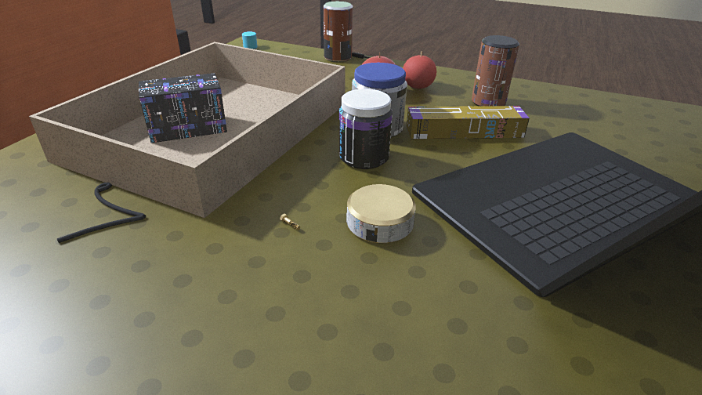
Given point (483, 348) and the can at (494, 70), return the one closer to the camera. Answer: point (483, 348)
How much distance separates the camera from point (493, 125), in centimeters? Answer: 78.0
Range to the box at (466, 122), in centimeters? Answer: 77.4
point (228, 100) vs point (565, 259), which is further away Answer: point (228, 100)
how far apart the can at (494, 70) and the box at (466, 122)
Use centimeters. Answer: 14.5
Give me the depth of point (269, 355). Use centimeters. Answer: 43.2
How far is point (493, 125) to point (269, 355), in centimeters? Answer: 53.8
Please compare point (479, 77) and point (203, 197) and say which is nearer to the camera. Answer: point (203, 197)
